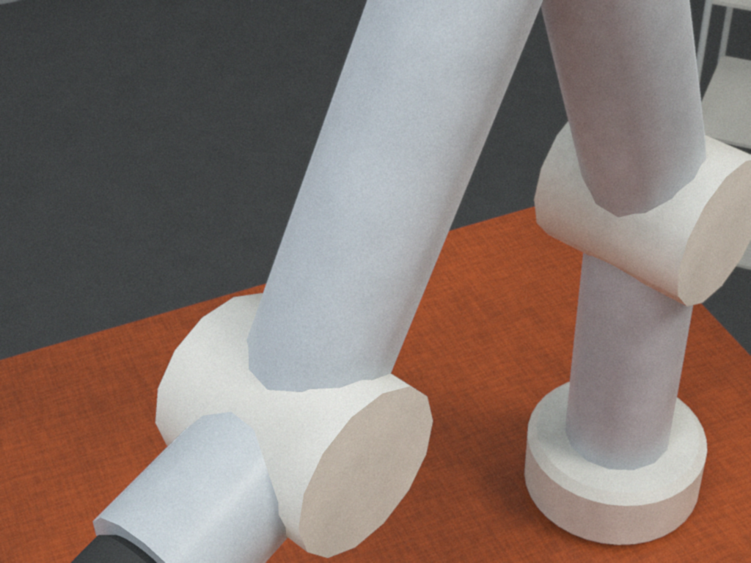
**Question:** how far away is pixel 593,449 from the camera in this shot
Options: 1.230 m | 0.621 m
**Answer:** 0.621 m

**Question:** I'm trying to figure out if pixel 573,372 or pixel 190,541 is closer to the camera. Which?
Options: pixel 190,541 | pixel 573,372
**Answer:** pixel 190,541

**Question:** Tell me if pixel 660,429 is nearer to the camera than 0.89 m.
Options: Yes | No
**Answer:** Yes

